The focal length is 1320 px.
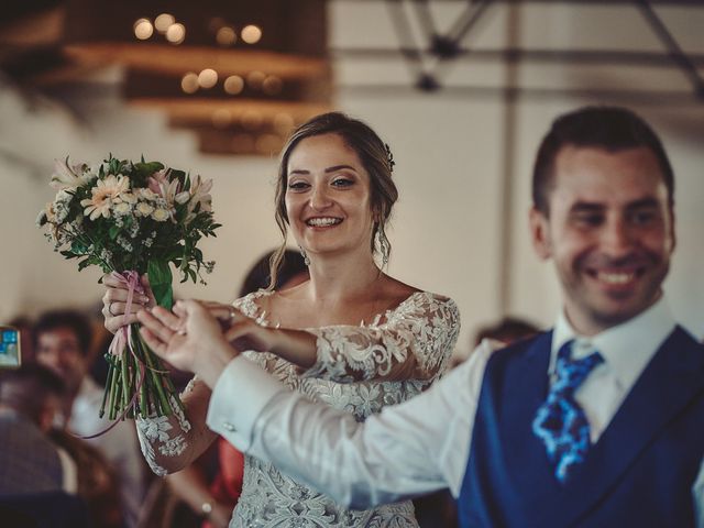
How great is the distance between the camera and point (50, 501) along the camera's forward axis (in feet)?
13.7

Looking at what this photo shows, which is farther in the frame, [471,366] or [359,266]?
[359,266]

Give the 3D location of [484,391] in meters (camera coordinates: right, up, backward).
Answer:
(0.20, -0.20, -2.04)

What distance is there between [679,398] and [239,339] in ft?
2.60

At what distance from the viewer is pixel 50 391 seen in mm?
5504

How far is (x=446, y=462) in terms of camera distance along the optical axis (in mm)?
2055

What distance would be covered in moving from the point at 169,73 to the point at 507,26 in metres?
7.29

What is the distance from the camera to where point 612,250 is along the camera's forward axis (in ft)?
6.12

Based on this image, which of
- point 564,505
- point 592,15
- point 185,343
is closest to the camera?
point 564,505

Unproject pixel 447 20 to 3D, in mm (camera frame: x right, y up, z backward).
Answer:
(1063, 2723, -14766)

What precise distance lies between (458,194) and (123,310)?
40.2 feet

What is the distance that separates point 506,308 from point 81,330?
8.03 metres

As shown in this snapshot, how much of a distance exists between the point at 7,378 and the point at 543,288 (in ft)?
31.4

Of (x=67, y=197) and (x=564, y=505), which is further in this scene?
(x=67, y=197)

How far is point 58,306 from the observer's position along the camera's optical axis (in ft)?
53.9

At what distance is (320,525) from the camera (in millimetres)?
3014

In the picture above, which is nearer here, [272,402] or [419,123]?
[272,402]

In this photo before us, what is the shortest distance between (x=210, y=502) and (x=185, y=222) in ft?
7.65

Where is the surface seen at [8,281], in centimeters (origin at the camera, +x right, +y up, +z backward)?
(-406, -20, -1562)

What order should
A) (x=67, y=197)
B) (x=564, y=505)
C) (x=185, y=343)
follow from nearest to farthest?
(x=564, y=505) < (x=185, y=343) < (x=67, y=197)

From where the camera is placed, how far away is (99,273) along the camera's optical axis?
51.7 ft

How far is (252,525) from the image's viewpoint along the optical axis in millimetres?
3068

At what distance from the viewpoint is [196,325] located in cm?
222
